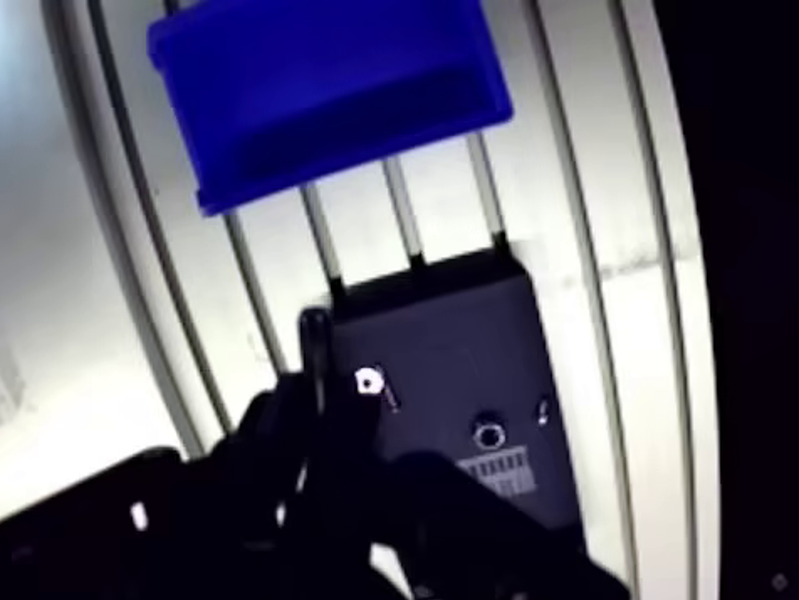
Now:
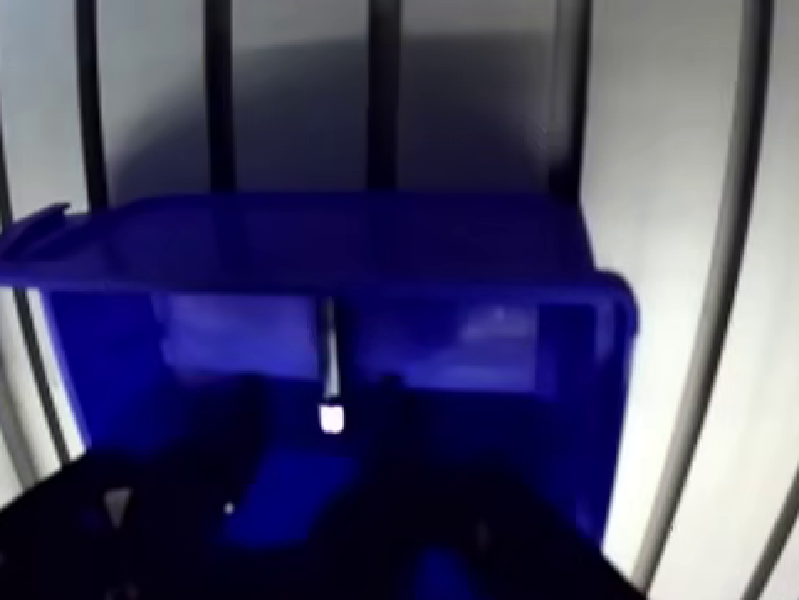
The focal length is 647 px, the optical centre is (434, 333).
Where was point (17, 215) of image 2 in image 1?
[125, 83]
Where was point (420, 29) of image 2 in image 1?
out of view
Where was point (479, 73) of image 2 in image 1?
out of view
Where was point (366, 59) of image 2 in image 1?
out of view
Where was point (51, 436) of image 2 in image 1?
[153, 242]
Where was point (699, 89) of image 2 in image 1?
out of view
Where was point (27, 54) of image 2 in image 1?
out of view
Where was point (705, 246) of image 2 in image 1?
out of view
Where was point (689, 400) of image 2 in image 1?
[539, 51]
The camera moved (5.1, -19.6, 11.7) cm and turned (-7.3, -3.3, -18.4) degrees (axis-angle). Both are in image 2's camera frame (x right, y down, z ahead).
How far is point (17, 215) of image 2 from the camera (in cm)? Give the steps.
Same point in image 1: (125, 83)
Lens distortion: too large to triangulate
Estimated depth ≈ 20.0 cm
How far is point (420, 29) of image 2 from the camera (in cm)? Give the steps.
Same point in image 1: out of view, so can't triangulate
Estimated depth ≈ 15.7 cm
